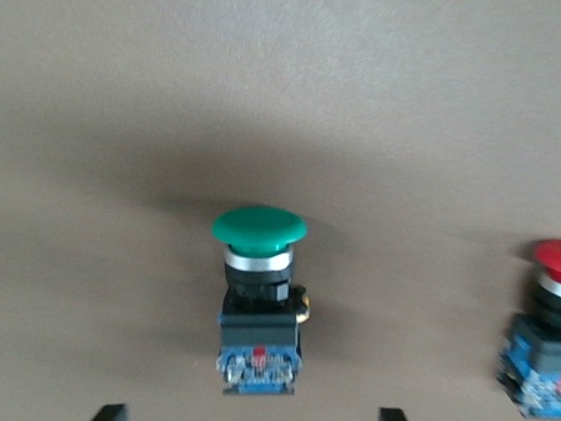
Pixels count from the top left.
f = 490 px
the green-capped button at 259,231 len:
4 centimeters
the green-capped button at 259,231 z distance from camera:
19 centimeters
